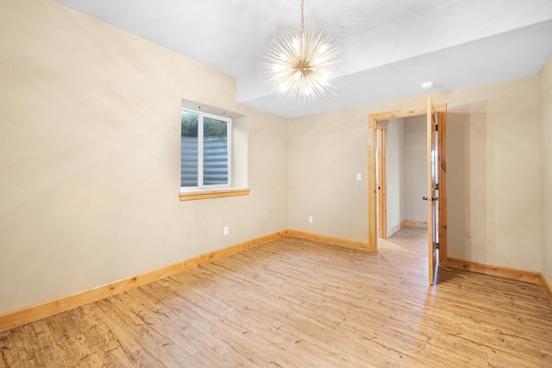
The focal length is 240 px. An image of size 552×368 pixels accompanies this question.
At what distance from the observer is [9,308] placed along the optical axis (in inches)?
72.5

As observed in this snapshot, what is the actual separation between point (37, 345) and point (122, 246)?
93 cm

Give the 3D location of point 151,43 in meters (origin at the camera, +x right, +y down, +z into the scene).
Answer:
(-1.36, -1.53, 2.66)

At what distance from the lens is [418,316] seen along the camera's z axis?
1.99 m

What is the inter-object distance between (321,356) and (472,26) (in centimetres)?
271

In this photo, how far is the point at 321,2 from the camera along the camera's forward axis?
2068 millimetres

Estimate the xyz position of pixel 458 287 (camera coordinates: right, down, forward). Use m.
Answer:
(1.88, 1.07, 2.52)

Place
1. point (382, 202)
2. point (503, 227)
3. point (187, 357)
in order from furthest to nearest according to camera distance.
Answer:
point (382, 202) → point (503, 227) → point (187, 357)

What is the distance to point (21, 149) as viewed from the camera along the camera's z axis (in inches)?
74.4

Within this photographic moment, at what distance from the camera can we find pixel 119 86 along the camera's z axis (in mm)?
2426

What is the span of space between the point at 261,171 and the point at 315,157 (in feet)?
3.30

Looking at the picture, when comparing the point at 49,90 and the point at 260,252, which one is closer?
the point at 49,90

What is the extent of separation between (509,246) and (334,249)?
6.79 feet

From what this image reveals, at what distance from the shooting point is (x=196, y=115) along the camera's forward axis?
3498 millimetres

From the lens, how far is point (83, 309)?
212cm

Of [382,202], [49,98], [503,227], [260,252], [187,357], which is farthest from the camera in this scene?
[382,202]

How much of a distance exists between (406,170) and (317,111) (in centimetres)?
298

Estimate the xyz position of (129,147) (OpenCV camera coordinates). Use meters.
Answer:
(-1.50, -0.37, 2.51)

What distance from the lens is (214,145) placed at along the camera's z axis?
3.78 m

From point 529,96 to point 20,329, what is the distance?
516 cm

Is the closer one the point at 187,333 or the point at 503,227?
the point at 187,333

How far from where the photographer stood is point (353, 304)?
2.18 metres

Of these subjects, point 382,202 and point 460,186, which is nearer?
point 460,186
